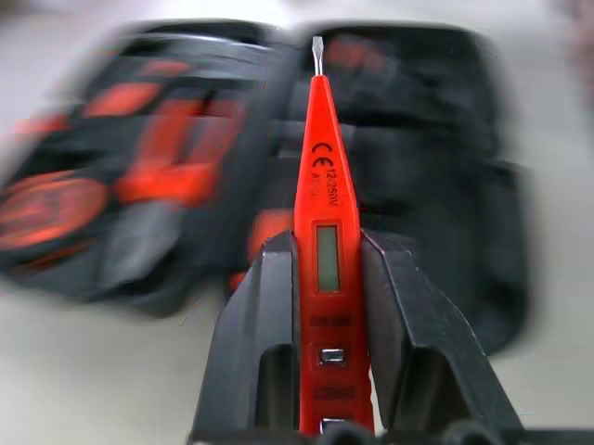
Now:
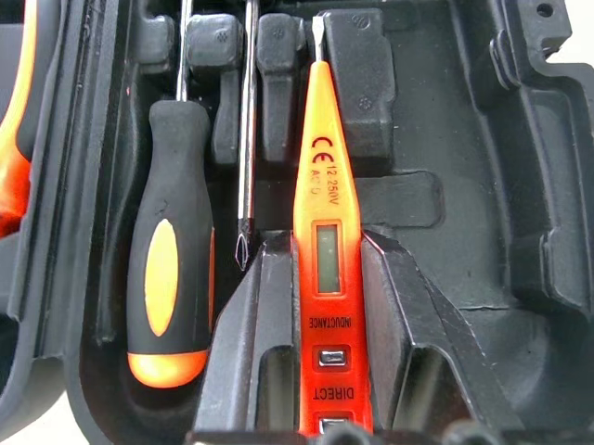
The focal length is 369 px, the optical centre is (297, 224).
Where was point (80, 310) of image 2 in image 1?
[218, 241]
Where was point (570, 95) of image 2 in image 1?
[504, 175]
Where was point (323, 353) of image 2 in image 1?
moved
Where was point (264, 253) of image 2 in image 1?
on the gripper
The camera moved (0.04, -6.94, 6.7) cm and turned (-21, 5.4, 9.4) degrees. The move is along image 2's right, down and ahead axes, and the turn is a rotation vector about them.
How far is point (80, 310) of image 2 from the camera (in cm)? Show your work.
Same point in image 1: (218, 241)
Lens distortion: small
Corrected for the turn = (218, 241) rotated by (21, -5.4, -9.4) degrees = (168, 118)
Parallax in y = 118 - 310 = -192 px
Pixels from centre = 118 - 224 = -106 px
Depth = (focal length × move down - pixels from centre × move ahead) / parallax = (369 × (-6.94) - (-106) × 6.7) / (-192) = (-2560.86 - (-710.2)) / (-192) = -1850.66 / (-192) = 9.6 cm
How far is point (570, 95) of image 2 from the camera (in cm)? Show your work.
Same point in image 1: (504, 175)
Lens distortion: small
Corrected for the turn = (504, 175) rotated by (21, -5.4, -9.4) degrees = (463, -6)
Parallax in x = 463 - 570 = -107 px
Pixels from centre = 463 - 297 = 166 px
Depth = (focal length × move right - pixels from centre × move ahead) / parallax = (369 × 0.04 - 166 × 6.7) / (-107) = (14.76 - 1112.2) / (-107) = -1097.44 / (-107) = 10.3 cm
